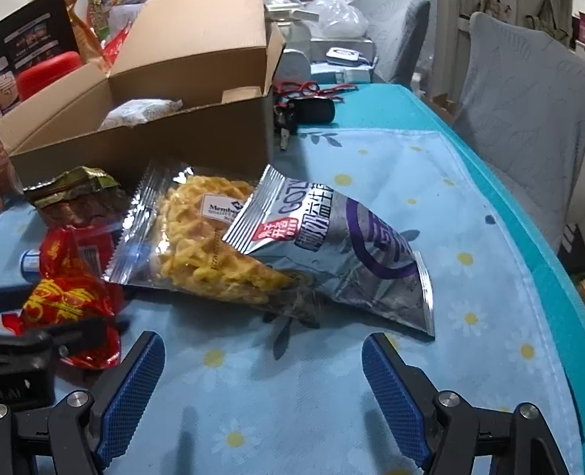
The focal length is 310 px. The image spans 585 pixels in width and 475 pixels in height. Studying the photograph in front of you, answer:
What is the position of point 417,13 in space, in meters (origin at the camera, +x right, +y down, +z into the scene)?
(0.268, -0.459, 0.471)

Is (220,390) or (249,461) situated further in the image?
(220,390)

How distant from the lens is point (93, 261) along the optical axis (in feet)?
0.51

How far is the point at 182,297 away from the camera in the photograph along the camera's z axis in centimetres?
18.0

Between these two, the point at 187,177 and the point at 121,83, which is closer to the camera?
the point at 187,177

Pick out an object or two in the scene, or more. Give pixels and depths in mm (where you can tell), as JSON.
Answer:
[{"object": "red packet", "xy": [76, 300], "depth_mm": 141}, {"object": "red canister", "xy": [46, 75], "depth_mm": 250}, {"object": "grey chair", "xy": [530, 110]}]

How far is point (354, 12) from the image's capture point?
0.58 metres

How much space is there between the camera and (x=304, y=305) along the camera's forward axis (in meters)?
0.17

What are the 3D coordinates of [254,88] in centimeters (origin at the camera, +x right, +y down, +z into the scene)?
(-4.2, -17.7, 33.3)

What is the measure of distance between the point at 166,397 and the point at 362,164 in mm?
247

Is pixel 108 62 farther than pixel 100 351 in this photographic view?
Yes

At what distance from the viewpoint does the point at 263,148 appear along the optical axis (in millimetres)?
208

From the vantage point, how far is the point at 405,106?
1.288 ft

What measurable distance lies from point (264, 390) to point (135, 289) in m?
0.11

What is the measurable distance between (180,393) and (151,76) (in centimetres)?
40.3

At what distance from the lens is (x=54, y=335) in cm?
10.8

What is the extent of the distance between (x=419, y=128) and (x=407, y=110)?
2.36 inches

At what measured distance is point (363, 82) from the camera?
0.46m
